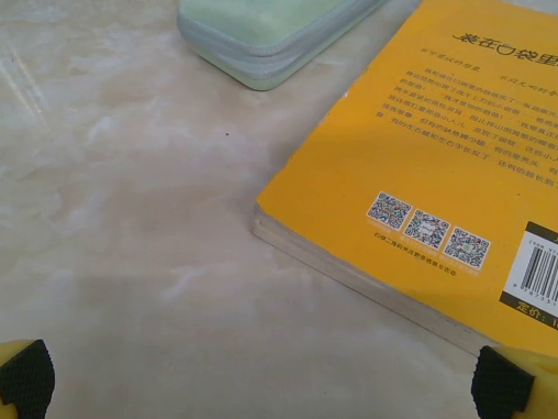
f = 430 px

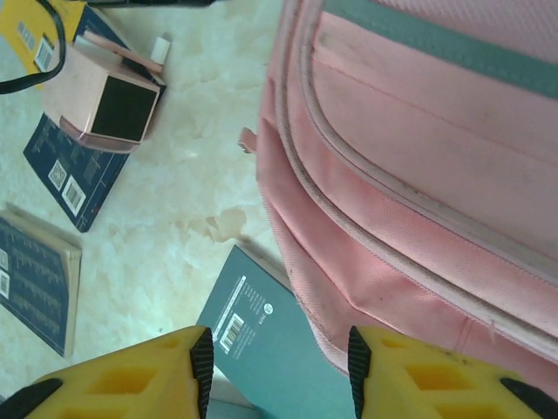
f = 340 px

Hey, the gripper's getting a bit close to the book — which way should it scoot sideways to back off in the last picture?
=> right
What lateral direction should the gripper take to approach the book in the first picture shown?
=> right
